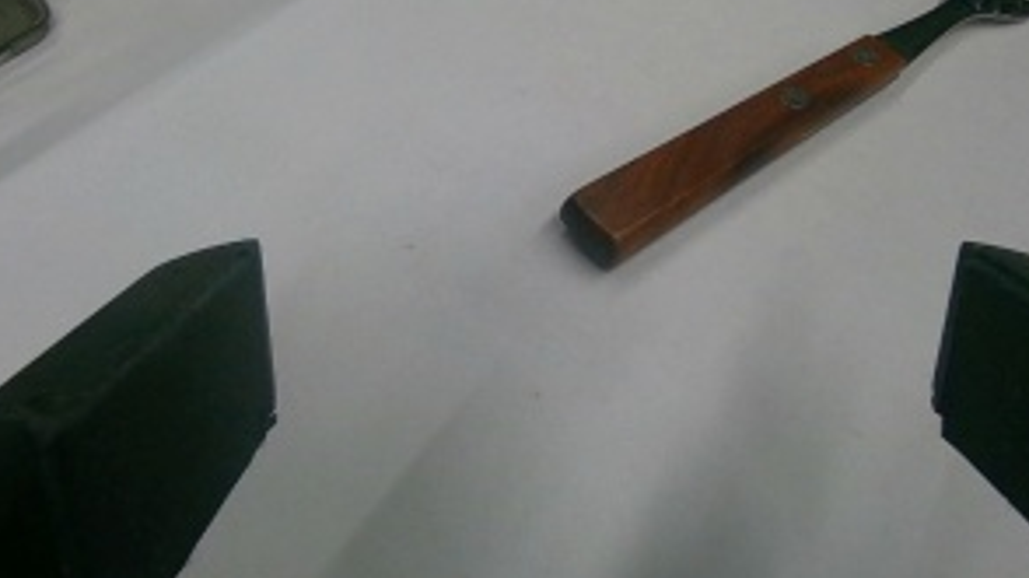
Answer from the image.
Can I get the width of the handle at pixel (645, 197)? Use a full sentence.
The true width of the handle at pixel (645, 197) is 1.5 centimetres.
